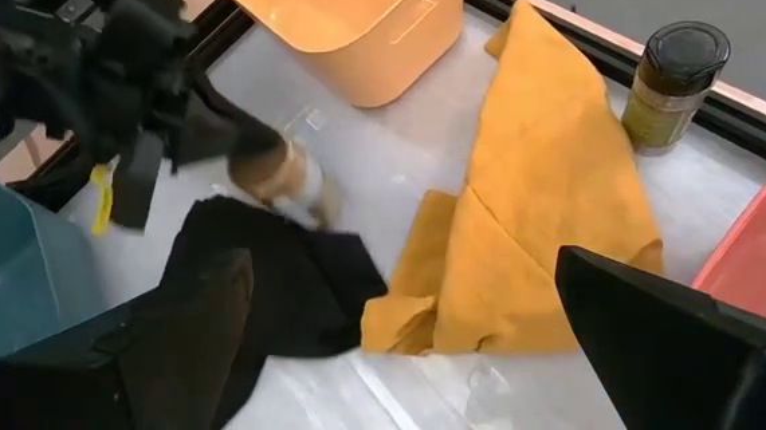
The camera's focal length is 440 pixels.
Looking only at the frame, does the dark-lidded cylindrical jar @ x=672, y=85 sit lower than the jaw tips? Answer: No.
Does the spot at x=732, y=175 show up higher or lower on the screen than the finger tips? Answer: In the camera image, the spot at x=732, y=175 appears higher than the finger tips.
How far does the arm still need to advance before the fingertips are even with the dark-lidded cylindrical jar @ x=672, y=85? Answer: The dark-lidded cylindrical jar @ x=672, y=85 is 0.182 m ahead.
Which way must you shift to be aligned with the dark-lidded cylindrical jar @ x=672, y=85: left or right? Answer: Right, I think.
